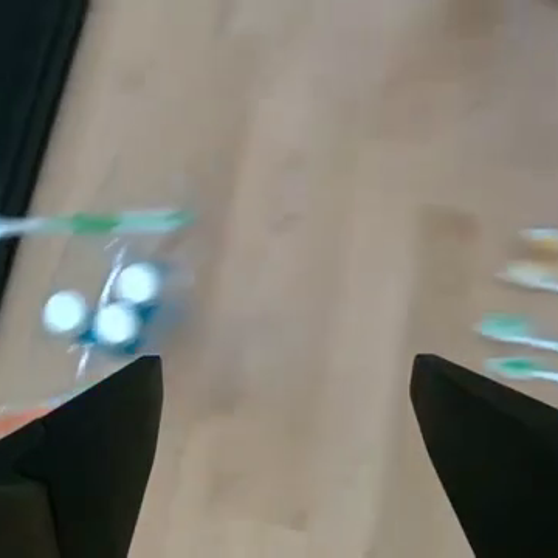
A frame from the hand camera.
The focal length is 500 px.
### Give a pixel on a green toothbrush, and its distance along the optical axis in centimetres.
<62, 228>, 38 centimeters

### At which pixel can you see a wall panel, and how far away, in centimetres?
Not in frame.

